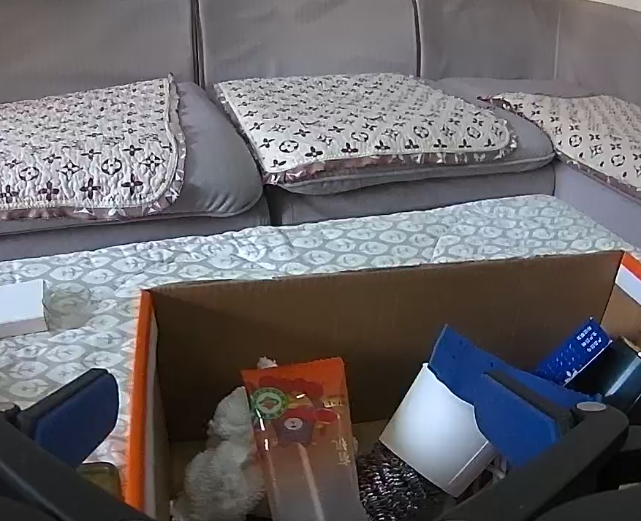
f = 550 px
What distance is the grey leaf-print quilted cloth near (x=355, y=245) from the camera at? Use millimeters. A rough figure will do. Just the number.
408
The surface at (x=173, y=293) and the surface at (x=145, y=445): distance? Use millimeters. A rough figure will do. Just the number.
74
Need the farther of the surface at (x=82, y=308) and the orange packet from the camera.
surface at (x=82, y=308)
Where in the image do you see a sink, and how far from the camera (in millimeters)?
Sink not found.
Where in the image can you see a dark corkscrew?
Not in the image.
Roughly how far is the surface at (x=561, y=215) from the surface at (x=473, y=276) in the actual scene? Use millimeters. A rough figure will do. Just the number.
301
